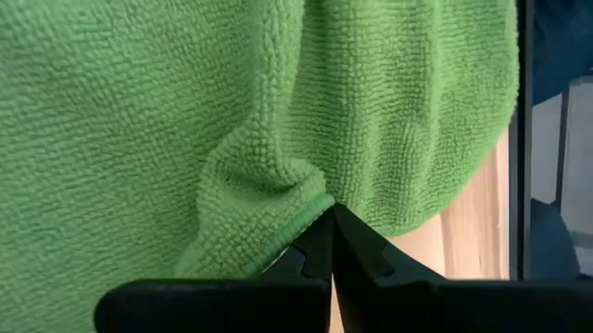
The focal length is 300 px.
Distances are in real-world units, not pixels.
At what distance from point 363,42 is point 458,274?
0.426 feet

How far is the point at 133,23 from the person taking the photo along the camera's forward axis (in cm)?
7.9

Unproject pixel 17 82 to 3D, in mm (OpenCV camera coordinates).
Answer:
(-68, -21, 72)

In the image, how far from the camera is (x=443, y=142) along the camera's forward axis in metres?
0.126

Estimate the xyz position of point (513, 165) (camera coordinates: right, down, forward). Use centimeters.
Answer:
(11.5, -0.3, 15.9)

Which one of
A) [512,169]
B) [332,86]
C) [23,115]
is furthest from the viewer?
[512,169]

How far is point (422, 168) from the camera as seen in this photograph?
0.120 meters

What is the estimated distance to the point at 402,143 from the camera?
115mm

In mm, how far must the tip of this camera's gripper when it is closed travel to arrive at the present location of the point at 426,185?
49

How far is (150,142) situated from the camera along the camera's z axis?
0.086 m

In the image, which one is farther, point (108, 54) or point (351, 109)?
point (351, 109)

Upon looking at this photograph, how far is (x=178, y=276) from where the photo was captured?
0.297ft

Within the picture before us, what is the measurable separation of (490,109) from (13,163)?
16.7 centimetres

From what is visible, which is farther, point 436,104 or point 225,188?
point 436,104

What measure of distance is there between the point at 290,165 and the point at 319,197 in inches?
0.62

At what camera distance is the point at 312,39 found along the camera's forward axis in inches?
3.88

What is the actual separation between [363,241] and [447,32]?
0.095 m

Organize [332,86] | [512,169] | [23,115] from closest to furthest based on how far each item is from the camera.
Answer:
1. [23,115]
2. [332,86]
3. [512,169]

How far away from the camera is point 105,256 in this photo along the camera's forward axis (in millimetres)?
87

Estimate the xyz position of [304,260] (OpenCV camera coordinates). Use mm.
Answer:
(1, 20, 65)

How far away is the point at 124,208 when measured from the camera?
8.8 centimetres

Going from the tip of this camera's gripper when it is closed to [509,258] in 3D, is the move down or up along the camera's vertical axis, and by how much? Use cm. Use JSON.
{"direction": "down", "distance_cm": 3.3}

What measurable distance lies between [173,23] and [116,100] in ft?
0.087

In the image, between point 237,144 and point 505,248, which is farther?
point 505,248

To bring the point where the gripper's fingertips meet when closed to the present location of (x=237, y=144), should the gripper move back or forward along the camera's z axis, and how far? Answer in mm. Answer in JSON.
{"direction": "back", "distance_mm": 20}

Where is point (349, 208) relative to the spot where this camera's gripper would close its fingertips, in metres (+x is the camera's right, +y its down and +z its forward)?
(0.009, -0.005, 0.001)
